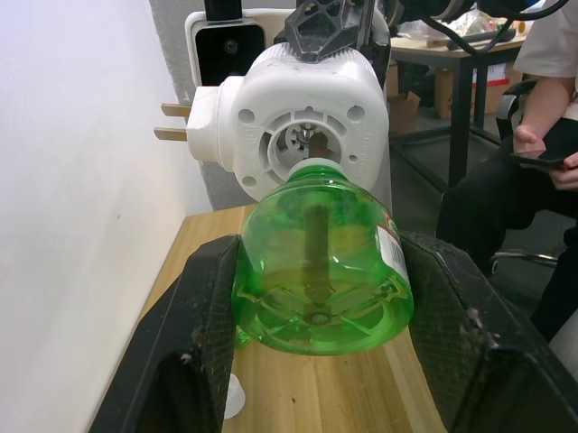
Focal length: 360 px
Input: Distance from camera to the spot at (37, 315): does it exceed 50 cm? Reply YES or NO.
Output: NO
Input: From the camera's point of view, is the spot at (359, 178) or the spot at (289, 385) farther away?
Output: spot at (289, 385)
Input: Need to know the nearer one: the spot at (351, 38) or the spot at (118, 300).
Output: spot at (351, 38)
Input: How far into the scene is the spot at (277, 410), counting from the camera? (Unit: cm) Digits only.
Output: 25
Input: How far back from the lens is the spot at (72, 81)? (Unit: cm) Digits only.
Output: 30
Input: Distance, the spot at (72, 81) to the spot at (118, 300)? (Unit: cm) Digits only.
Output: 20
